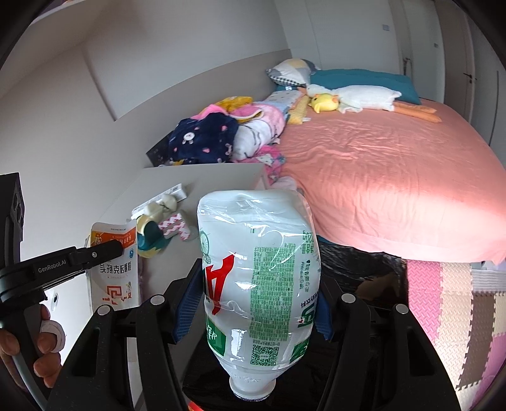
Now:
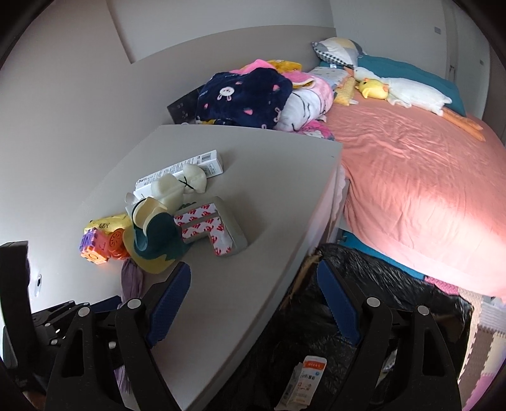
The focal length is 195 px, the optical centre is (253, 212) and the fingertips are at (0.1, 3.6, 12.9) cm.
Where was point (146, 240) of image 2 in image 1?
[143, 238]
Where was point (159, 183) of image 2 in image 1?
[148, 206]
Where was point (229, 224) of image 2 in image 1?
[187, 222]
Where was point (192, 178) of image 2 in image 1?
[167, 202]
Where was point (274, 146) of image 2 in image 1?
[221, 174]
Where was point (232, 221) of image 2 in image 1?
[191, 222]
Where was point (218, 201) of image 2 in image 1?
[183, 212]
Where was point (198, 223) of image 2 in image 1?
[172, 226]
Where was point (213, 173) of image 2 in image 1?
[180, 198]
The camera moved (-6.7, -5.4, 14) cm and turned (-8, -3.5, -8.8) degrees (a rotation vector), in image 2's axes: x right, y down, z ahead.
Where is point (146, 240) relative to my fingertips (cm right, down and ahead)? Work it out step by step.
In image 1: (143, 238)
Lens distortion: large, but it mostly cancels out here
Corrected for the turn = (143, 238) rotated by (8, 3.5, 8.8) degrees = (158, 195)
Shift in y = 195 - 240 = -45 px
Pixels from centre = 195 - 212 = -17 px
Depth = (focal length × move down - pixels from centre × move ahead) / shift = (195 × (-5.4) - (-17) × 14) / (-45) = (-1053 - (-238)) / (-45) = -815 / (-45) = 18.1 cm
Right of the camera ≈ -11.3 cm
Down from the camera ≈ 2.9 cm
From the fingertips = (right, down, depth) - fingertips = (-11.3, 2.9, 18.1) - (0.1, 3.6, 12.9) = (-11.4, -0.7, 5.2) cm
Is that point where the fingertips would close? no
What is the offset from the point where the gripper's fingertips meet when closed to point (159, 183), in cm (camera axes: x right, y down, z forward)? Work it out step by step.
In image 1: (148, 206)
Lens distortion: large, but it mostly cancels out here
Corrected for the turn = (148, 206) rotated by (8, 3.5, 8.8) degrees = (165, 164)
Shift in y = 164 - 183 = -19 px
Pixels from centre = 164 - 212 = -48 px
Depth = (focal length × move down - pixels from centre × move ahead) / shift = (195 × (-5.4) - (-48) × 14) / (-19) = (-1053 - (-672)) / (-19) = -381 / (-19) = 20.1 cm
Right of the camera ≈ -10.6 cm
Down from the camera ≈ -3.3 cm
From the fingertips = (right, down, depth) - fingertips = (-10.6, -3.3, 20.1) - (0.1, 3.6, 12.9) = (-10.7, -6.9, 7.2) cm
Is that point where the fingertips would close? no
